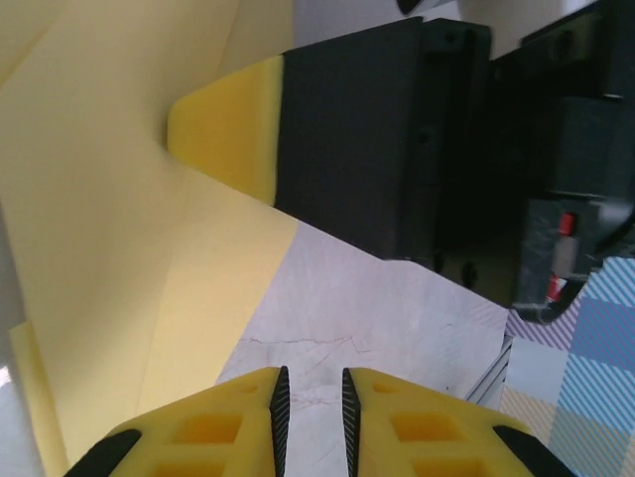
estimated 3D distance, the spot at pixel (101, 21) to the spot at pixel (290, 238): 9.6 centimetres
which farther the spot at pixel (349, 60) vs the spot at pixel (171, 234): the spot at pixel (171, 234)
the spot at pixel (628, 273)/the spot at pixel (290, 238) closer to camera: the spot at pixel (290, 238)
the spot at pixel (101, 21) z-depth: 9.4 centimetres
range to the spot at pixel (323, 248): 18.3 centimetres
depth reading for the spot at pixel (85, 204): 10.0 centimetres
